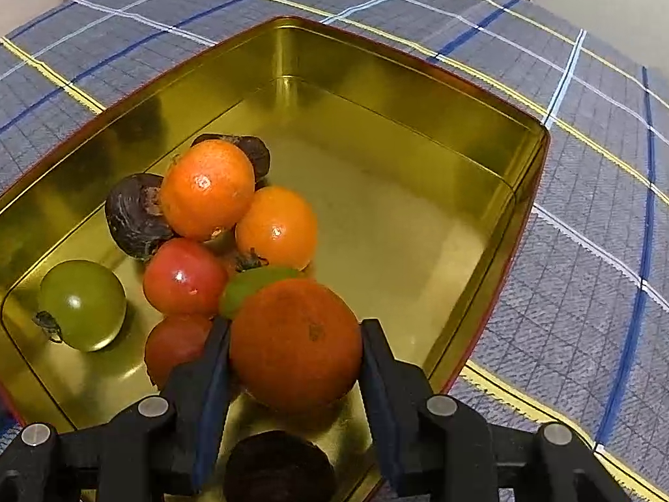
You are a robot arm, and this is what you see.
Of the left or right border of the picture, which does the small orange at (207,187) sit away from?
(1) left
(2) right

2

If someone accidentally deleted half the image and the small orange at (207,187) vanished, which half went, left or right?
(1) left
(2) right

1

